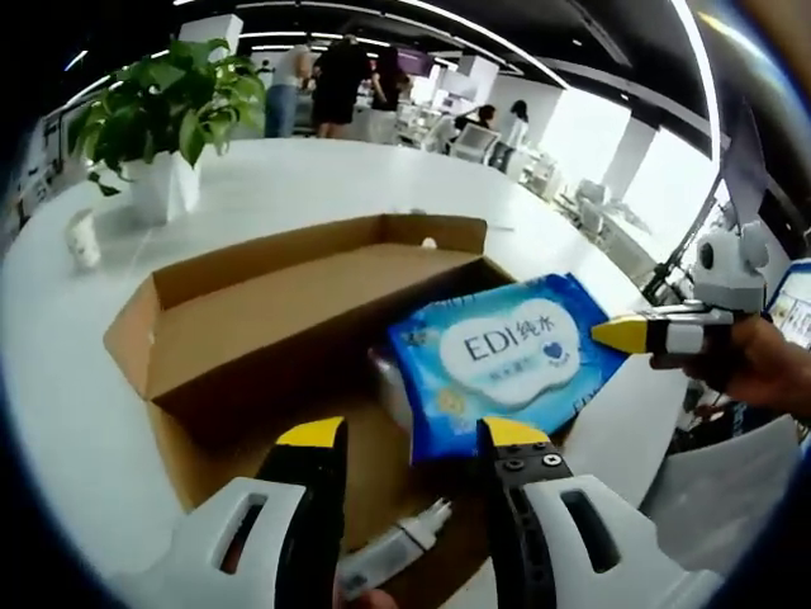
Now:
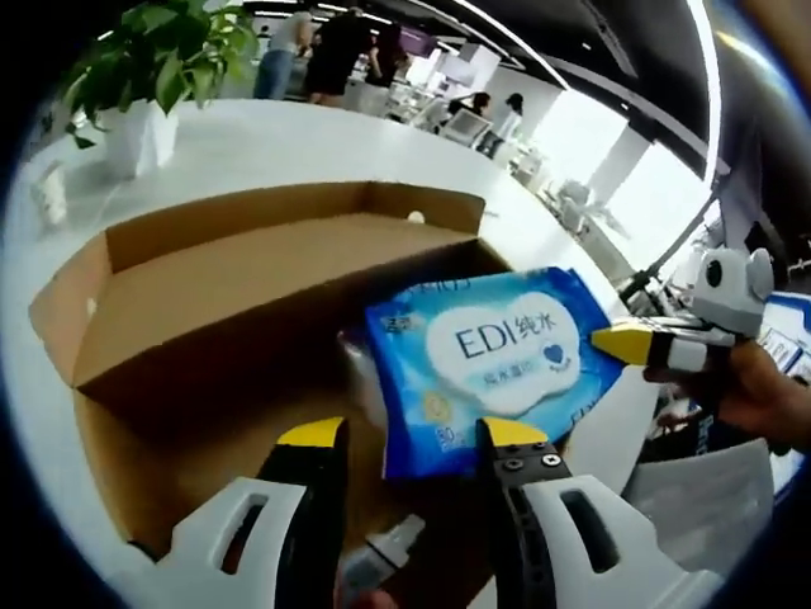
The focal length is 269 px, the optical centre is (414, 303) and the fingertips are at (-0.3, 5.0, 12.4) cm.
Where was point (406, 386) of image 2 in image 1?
[424, 386]
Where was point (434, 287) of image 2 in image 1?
[443, 304]
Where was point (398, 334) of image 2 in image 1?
[417, 346]
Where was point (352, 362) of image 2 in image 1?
[382, 373]
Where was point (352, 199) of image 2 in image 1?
[370, 232]
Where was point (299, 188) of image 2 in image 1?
[321, 227]
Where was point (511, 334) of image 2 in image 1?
[513, 337]
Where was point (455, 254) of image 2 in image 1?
[463, 273]
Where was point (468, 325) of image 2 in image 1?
[474, 333]
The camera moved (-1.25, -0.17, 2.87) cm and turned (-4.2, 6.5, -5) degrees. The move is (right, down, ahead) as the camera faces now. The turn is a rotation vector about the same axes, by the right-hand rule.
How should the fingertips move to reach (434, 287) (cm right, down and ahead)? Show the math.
Match in image 1: (443, 304)
Lens distortion: small
Without the rotation = (443, 304) rotated by (4.2, -6.5, 5) degrees = (413, 285)
Parallax in x = 413 - 434 = -21 px
Pixels from centre = 413 - 414 = -1 px
Depth = (focal length * move right - pixels from centre * move ahead) / parallax = (269 * (-1.25) - (-1) * 2.87) / (-21) = (-336.25 - (-2.87)) / (-21) = -333.38 / (-21) = 15.9 cm
Right of the camera = (x - centre x) * depth / focal length = (434 - 414) * 15.9 / 269 = 1.2 cm
Down from the camera = (y - centre y) * depth / focal length = (287 - 303) * 15.9 / 269 = -0.9 cm
Offset = (right, down, depth) - fingertips = (1.2, -0.9, 15.9) - (-0.3, 5.0, 12.4) = (1.5, -5.9, 3.5) cm
Between the fingers? no
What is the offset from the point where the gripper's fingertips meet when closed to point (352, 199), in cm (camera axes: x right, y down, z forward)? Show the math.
Match in image 1: (370, 232)
Lens distortion: small
Without the rotation = (370, 232) rotated by (4.2, -6.5, 5) degrees = (344, 203)
Parallax in x = 344 - 352 = -8 px, too small to triangulate
Estimated depth: about 29.1 cm
Right of the camera: about -7.1 cm
Down from the camera: about -12.0 cm
Offset = (right, down, depth) - fingertips = (-7.1, -12.0, 29.1) - (-0.3, 5.0, 12.4) = (-6.8, -17.0, 16.7) cm
Between the fingers? no
